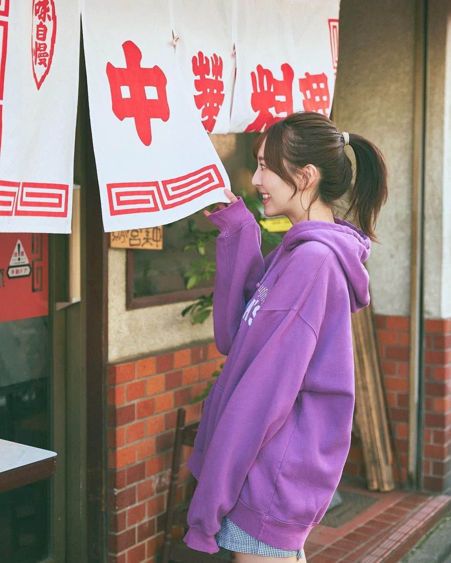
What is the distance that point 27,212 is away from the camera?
2457 mm

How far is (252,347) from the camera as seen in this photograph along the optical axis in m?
2.28

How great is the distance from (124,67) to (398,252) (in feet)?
11.0

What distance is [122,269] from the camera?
11.7 feet

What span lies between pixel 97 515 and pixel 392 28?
415cm

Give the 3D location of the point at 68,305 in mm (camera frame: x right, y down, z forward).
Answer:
(-764, 119, 3467)

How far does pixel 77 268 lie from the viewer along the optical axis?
341 centimetres

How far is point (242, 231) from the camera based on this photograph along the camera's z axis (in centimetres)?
266

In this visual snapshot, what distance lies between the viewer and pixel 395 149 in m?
5.53

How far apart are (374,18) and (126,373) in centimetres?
360

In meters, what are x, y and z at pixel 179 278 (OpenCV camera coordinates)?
(-0.26, -0.02, 4.06)

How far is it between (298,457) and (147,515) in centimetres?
173

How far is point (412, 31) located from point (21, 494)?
428 cm

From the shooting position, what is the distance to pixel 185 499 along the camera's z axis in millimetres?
4039

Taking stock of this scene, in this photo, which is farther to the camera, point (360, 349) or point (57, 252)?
point (360, 349)

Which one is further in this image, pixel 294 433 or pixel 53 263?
pixel 53 263

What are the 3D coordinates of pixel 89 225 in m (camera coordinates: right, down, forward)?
(-0.65, -0.27, 3.44)

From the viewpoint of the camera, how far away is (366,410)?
5.36 meters

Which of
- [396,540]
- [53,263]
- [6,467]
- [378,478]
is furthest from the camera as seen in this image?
[378,478]

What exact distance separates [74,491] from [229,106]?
205 cm

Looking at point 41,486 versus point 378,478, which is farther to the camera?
point 378,478

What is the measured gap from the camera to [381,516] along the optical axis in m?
4.96

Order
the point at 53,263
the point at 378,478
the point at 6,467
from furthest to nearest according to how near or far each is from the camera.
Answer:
the point at 378,478
the point at 53,263
the point at 6,467
